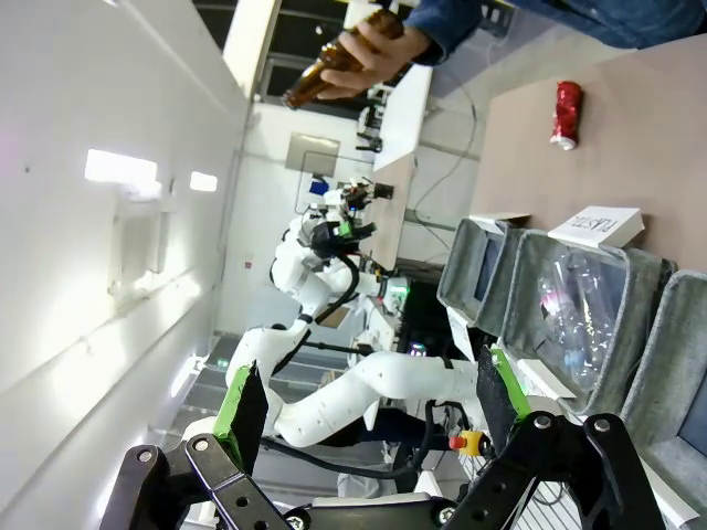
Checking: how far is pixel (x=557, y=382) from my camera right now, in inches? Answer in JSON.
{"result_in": 21.1}

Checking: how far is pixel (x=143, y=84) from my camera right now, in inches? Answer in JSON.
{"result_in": 90.8}

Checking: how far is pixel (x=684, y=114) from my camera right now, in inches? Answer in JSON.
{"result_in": 15.2}

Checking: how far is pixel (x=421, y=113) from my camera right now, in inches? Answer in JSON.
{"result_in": 72.0}

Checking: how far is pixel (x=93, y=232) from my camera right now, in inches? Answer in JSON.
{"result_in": 82.6}

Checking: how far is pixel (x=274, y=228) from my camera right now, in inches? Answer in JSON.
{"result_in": 217.3}

